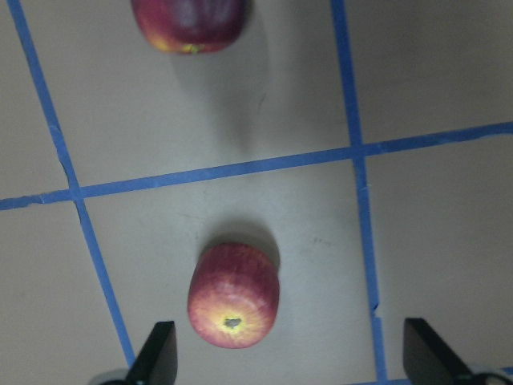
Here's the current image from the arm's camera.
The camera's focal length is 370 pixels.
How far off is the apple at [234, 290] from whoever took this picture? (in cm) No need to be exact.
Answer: 27
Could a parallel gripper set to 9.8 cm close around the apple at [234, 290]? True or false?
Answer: True
